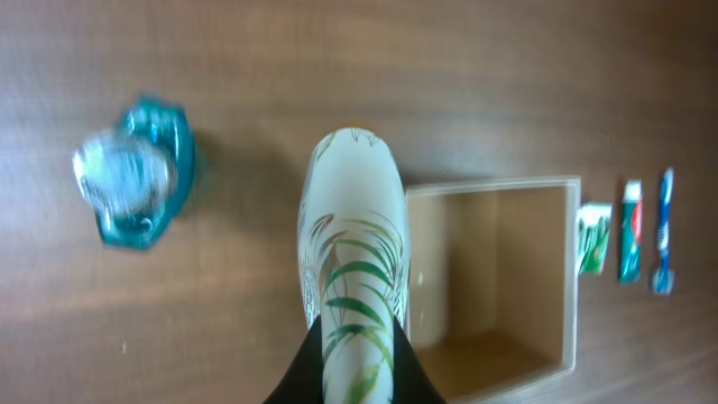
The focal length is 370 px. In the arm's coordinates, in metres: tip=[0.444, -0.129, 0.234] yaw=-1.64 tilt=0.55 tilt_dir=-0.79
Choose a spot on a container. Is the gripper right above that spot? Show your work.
Container: pixel (493, 269)
Spot straight below the gripper: (253, 227)
Gap right in the image ≈ 0.274 m
Gap up in the image ≈ -0.060 m
Image right, in the arm's axes = (cos(yaw), sin(yaw)) = (cos(-1.64), sin(-1.64)) = (-0.069, -0.998)
Image up, in the arm's axes = (-sin(yaw), cos(yaw)) = (0.998, -0.069)
Move = gap right · image right + gap up · image up = 0.274 · (-0.069, -0.998) + (-0.060) · (0.998, -0.069) = (-0.079, -0.269) m
Target = tip + move = (0.444, -0.129) + (-0.079, -0.269) = (0.365, -0.398) m
Length of the move = √((-0.079)² + (-0.269)²) = 0.280 m
Lined up (within 0.02 m)? 0.280 ≥ 0.02, so no
